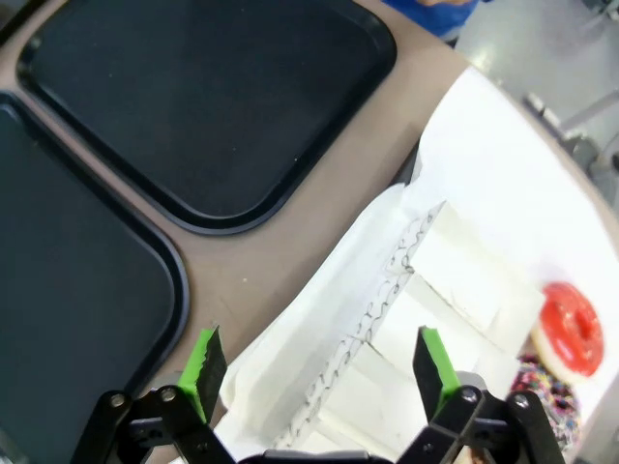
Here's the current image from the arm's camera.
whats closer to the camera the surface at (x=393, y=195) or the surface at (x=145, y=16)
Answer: the surface at (x=393, y=195)
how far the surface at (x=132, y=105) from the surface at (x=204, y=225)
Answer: 5.5 in
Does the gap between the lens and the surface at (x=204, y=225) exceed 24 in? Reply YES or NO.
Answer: NO
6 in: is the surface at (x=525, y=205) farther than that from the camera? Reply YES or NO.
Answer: YES
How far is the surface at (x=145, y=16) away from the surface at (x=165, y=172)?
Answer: 7.7 in
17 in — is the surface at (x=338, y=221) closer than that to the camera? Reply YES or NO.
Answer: YES
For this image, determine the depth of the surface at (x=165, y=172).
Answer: 10.5 in
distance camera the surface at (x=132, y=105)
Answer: 11.0 in
